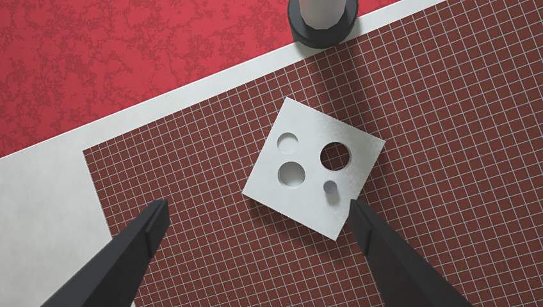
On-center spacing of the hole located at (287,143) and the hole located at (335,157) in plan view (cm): 6.3
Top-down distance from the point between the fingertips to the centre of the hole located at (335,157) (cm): 4.9
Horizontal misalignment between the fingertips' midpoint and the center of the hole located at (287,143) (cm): 3.5
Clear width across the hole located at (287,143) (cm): 2.8
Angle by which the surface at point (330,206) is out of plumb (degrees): 90
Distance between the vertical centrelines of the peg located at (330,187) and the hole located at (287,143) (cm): 7.6
